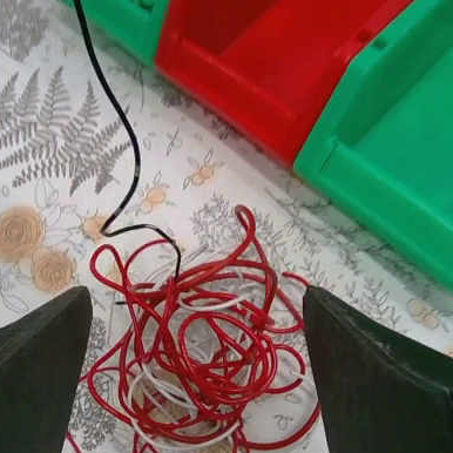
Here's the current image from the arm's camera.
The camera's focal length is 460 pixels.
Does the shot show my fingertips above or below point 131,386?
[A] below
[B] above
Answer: [B] above
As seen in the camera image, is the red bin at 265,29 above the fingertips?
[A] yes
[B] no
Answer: [A] yes
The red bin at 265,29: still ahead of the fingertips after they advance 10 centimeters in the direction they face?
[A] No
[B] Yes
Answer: [B] Yes
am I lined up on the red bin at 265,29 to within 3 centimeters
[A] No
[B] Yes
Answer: [A] No
